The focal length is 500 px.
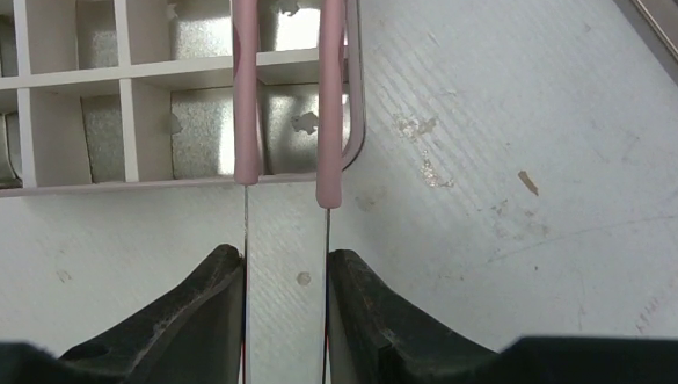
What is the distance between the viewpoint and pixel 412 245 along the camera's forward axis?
235 mm

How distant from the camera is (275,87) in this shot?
23.4cm

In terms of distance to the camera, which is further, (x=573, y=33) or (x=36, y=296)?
(x=36, y=296)

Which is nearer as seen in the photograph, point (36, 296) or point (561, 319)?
point (561, 319)

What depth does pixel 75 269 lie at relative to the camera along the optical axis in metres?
0.249

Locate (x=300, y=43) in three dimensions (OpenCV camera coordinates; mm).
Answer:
(-18, -68, 230)

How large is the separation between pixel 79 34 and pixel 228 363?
0.206 metres

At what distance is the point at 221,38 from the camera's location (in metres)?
0.231

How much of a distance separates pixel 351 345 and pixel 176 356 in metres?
0.029

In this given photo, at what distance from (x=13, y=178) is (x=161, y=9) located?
0.115 m

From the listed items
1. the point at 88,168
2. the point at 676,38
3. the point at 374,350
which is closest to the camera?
the point at 374,350

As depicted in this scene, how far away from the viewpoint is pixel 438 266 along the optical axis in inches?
9.22

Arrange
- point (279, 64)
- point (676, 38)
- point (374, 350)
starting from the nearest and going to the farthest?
point (374, 350), point (279, 64), point (676, 38)

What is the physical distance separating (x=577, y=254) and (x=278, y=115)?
0.482 ft

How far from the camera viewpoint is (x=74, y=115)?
0.751 ft

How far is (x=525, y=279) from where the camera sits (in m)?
0.231

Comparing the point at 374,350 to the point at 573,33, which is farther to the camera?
the point at 573,33

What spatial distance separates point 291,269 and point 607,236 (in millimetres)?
141

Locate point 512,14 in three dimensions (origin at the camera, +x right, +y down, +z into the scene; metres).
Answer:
(0.075, -0.077, 0.226)

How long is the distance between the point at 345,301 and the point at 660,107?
0.191 m

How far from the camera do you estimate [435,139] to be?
0.759 ft

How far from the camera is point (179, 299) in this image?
9.6cm

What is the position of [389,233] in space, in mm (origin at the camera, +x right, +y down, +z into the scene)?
(23, 19, 235)
